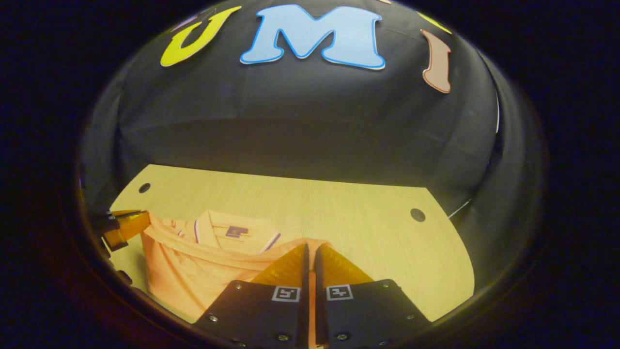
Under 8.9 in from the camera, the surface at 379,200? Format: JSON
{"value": false}
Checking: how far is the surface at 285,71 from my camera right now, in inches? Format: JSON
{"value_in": 10.5}
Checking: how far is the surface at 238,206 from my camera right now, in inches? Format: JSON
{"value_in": 12.2}
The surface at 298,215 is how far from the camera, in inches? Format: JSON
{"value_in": 12.3}
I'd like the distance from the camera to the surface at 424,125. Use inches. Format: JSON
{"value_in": 13.2}
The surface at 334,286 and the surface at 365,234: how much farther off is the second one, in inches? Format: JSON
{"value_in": 8.6}
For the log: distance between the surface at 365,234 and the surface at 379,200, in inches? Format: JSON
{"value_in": 5.2}
